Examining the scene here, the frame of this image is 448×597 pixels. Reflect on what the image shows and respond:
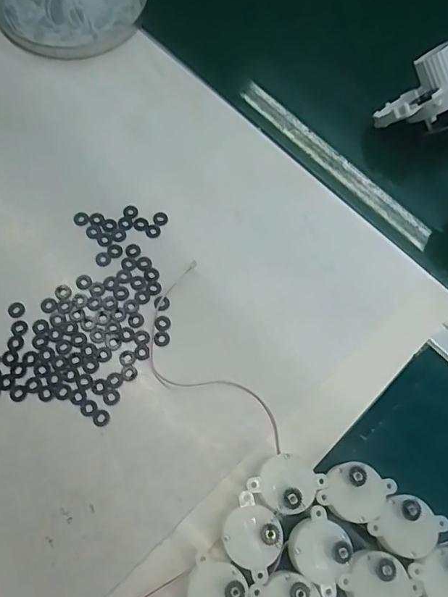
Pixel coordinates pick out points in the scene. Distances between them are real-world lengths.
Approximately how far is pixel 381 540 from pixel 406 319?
147 millimetres

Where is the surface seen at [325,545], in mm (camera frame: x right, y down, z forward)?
(54, 134, 234)

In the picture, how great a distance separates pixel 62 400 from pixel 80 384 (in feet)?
0.05

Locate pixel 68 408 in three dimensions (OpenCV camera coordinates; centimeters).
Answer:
(-9.8, 7.0, 26.9)

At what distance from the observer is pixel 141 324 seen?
0.973ft

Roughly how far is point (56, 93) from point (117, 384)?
0.797ft

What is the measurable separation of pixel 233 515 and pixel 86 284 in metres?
0.17

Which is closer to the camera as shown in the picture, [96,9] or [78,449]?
[78,449]

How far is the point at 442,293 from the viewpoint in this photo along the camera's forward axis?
332 mm

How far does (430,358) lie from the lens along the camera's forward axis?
1.029 ft

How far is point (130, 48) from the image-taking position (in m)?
0.39

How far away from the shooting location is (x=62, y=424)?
0.26 meters

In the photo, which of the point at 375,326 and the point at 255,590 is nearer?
the point at 255,590

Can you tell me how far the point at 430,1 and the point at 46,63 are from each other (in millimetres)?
487

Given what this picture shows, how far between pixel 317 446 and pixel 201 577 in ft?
0.35

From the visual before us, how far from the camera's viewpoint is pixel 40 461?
0.25m

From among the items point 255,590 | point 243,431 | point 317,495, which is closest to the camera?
point 255,590

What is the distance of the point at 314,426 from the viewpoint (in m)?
0.29

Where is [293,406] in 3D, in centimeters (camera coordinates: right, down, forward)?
(4.4, 7.2, 29.0)

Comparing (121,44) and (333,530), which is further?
(121,44)

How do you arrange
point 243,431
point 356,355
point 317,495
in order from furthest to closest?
1. point 356,355
2. point 243,431
3. point 317,495

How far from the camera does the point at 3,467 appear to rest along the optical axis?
246 millimetres

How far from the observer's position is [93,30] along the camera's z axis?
1.273 feet
